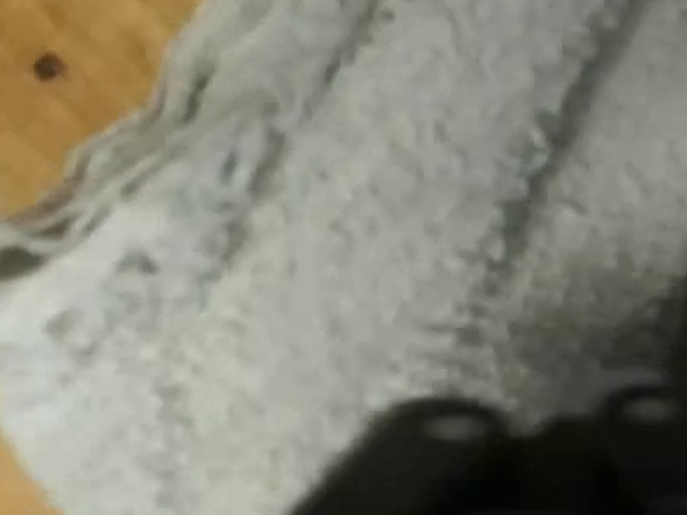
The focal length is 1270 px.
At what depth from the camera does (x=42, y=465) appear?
0.672ft

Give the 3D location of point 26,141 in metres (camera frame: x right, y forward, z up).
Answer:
(-0.046, 0.204, 0.018)

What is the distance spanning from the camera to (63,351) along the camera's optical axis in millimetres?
198

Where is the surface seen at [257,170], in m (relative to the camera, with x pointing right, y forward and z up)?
(-0.011, 0.177, 0.012)

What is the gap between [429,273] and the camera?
0.17 metres

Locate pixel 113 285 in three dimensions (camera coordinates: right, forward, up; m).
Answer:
(-0.031, 0.191, -0.004)

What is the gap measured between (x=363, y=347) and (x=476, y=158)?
0.03 metres

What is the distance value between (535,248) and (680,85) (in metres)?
0.03

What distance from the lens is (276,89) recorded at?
175 millimetres

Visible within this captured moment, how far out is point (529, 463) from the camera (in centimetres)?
12.2

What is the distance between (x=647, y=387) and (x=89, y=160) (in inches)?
4.04

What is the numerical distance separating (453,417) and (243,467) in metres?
0.07

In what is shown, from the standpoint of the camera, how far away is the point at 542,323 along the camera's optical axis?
0.16 meters

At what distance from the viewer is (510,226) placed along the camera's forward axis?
163 mm

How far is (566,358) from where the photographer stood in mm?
162

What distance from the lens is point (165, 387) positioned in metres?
0.19
